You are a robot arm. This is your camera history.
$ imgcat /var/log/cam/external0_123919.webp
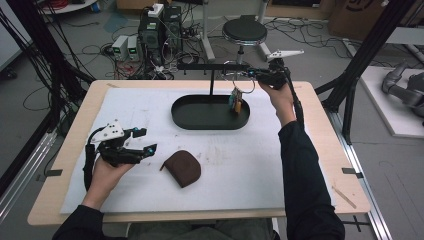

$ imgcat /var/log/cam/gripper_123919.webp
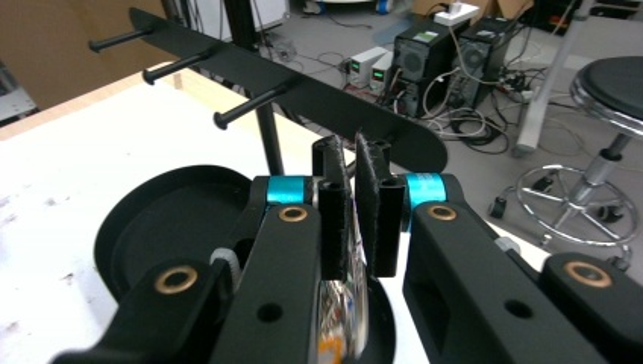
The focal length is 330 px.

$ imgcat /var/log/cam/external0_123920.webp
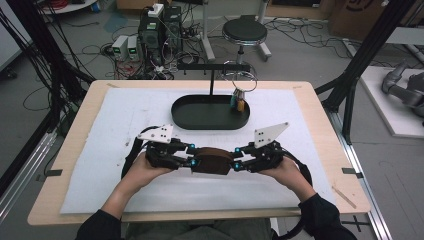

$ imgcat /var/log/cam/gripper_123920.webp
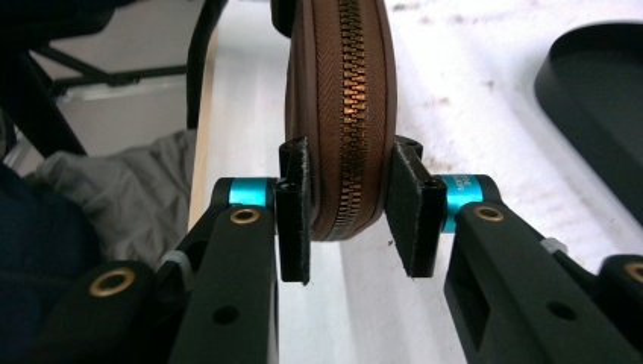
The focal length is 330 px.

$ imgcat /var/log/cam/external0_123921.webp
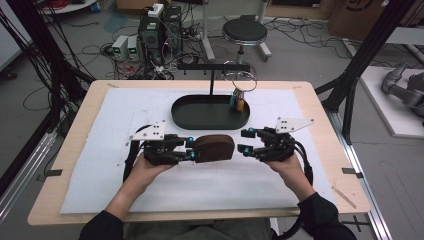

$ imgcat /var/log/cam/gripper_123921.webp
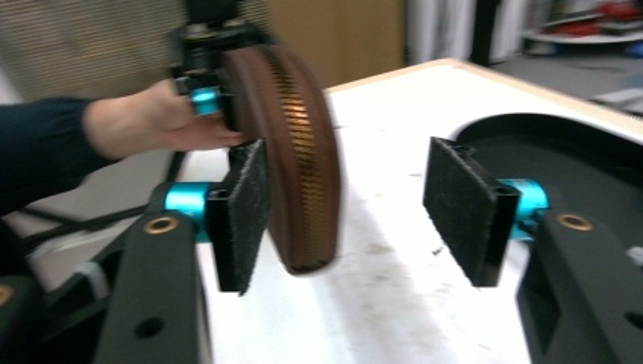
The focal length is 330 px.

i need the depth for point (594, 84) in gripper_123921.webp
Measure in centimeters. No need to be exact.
Roughly 186 centimetres.
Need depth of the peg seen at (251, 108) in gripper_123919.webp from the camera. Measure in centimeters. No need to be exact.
Roughly 16 centimetres.
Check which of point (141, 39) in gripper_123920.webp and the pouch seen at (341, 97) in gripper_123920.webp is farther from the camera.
Point (141, 39) in gripper_123920.webp.
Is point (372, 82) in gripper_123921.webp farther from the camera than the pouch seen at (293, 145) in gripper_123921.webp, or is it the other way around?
Point (372, 82) in gripper_123921.webp.
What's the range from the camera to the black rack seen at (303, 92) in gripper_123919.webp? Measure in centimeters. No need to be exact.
Roughly 16 centimetres.
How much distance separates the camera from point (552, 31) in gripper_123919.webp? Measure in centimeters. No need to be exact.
Roughly 213 centimetres.
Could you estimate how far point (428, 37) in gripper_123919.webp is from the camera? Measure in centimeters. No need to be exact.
Roughly 134 centimetres.
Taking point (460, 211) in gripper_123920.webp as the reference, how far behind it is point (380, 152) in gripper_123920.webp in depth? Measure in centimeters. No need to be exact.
Roughly 3 centimetres.
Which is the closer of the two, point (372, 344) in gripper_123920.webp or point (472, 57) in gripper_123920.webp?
Point (372, 344) in gripper_123920.webp.
